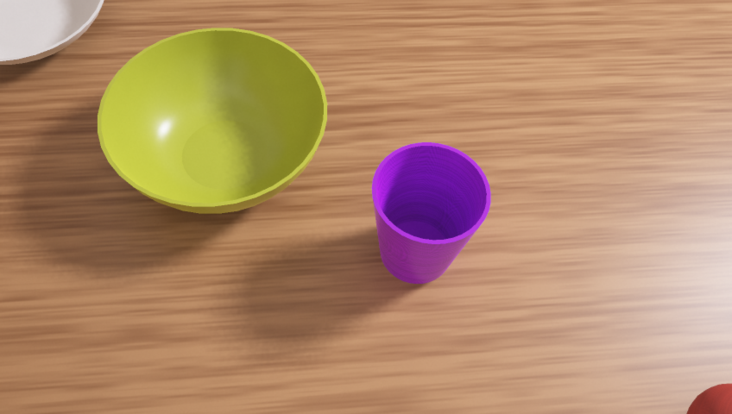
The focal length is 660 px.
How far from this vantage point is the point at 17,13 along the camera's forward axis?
64.0cm

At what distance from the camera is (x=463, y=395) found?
47.8 centimetres

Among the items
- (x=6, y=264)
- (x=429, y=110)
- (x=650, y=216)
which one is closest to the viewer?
(x=6, y=264)

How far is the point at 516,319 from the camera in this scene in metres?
0.510

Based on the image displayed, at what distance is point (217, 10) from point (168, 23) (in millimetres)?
50

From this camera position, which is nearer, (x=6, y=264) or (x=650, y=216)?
(x=6, y=264)

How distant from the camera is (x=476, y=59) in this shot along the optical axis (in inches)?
25.47

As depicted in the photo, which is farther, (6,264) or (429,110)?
(429,110)

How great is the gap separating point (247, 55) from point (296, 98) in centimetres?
5.9

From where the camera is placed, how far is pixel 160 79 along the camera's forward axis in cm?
56.4

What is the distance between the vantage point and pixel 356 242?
0.537 m

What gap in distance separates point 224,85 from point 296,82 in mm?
71

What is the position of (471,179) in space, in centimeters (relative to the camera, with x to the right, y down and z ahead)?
(7.7, -2.0, 47.6)

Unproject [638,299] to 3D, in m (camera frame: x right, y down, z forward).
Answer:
(0.217, 0.074, 0.524)

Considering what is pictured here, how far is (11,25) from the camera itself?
632mm

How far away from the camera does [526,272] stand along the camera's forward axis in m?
0.531

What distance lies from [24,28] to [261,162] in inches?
11.00

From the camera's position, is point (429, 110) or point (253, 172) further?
point (429, 110)

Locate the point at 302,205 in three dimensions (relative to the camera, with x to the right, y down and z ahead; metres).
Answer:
(-0.053, -0.001, 0.552)

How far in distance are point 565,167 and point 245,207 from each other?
0.938 ft

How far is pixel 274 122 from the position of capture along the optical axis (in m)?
0.582

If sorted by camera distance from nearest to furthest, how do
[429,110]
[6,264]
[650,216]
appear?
[6,264] → [650,216] → [429,110]

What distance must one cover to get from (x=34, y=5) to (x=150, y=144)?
225 mm
